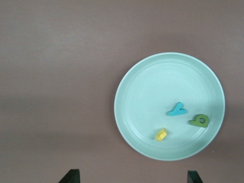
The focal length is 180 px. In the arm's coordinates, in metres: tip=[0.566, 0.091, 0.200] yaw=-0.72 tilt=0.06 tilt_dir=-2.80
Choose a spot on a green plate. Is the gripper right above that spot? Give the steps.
Green plate: pixel (146, 98)
Spot straight below the gripper: (144, 121)
Offset right in the image ≈ 0.006 m
Offset up in the image ≈ 0.046 m
Image right, in the arm's axes = (cos(yaw), sin(yaw)) = (cos(-0.72), sin(-0.72)) = (0.752, -0.659)
Image up, in the arm's axes = (-sin(yaw), cos(yaw)) = (0.659, 0.752)
Move = offset right * image right + offset up * image up = 0.006 * (0.752, -0.659) + 0.046 * (0.659, 0.752) = (0.035, 0.031) m
New position = tip + move = (0.566, 0.091) + (0.035, 0.031) = (0.601, 0.122) m
Distance to move = sqrt(0.035^2 + 0.031^2) = 0.047 m
Lined up (within 0.02 m)? 0.047 >= 0.02, so no
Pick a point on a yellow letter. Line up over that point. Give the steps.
Yellow letter: pixel (160, 133)
Spot straight below the gripper: (144, 121)
Offset right in the image ≈ 0.032 m
Offset up in the image ≈ -0.021 m
Image right, in the arm's axes = (cos(yaw), sin(yaw)) = (cos(-0.72), sin(-0.72)) = (0.752, -0.659)
Image up, in the arm's axes = (-sin(yaw), cos(yaw)) = (0.659, 0.752)
Move = offset right * image right + offset up * image up = 0.032 * (0.752, -0.659) + (-0.021) * (0.659, 0.752) = (0.010, -0.037) m
New position = tip + move = (0.566, 0.091) + (0.010, -0.037) = (0.576, 0.054) m
Distance to move = sqrt(0.010^2 + (-0.037)^2) = 0.038 m
Lined up before moving (within 0.02 m)? 0.038 >= 0.02, so no
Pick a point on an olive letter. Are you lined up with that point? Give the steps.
Olive letter: pixel (199, 120)
Spot straight below the gripper: (144, 121)
Offset right in the image ≈ 0.106 m
Offset up in the image ≈ 0.004 m
Image right, in the arm's axes = (cos(yaw), sin(yaw)) = (cos(-0.72), sin(-0.72)) = (0.752, -0.659)
Image up, in the arm's axes = (-sin(yaw), cos(yaw)) = (0.659, 0.752)
Move = offset right * image right + offset up * image up = 0.106 * (0.752, -0.659) + 0.004 * (0.659, 0.752) = (0.082, -0.067) m
New position = tip + move = (0.566, 0.091) + (0.082, -0.067) = (0.648, 0.024) m
Distance to move = sqrt(0.082^2 + (-0.067)^2) = 0.106 m
Lined up (within 0.02 m)? 0.106 >= 0.02, so no
